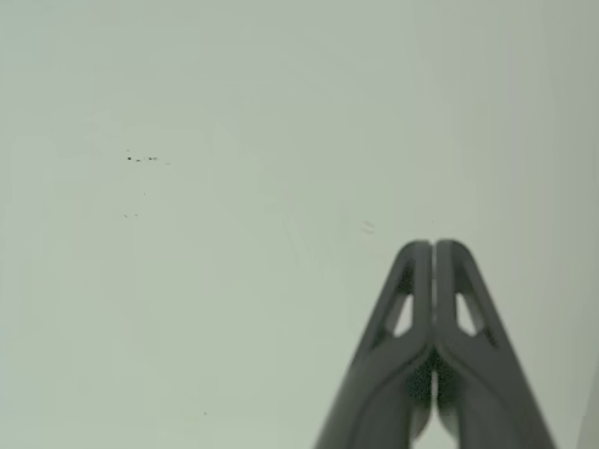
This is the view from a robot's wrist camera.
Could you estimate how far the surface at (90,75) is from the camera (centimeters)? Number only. 64.8
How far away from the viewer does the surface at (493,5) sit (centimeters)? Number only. 52.4
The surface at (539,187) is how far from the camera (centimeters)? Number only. 59.1
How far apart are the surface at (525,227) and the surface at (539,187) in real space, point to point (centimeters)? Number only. 4.9
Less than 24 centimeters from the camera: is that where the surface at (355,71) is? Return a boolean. False
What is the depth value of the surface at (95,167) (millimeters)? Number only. 686
